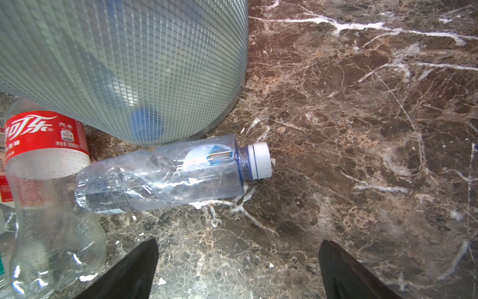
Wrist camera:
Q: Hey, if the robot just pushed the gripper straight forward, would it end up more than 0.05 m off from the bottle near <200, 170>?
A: No.
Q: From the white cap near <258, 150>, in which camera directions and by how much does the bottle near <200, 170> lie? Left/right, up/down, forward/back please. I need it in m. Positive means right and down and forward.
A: [-0.049, 0.016, -0.007]
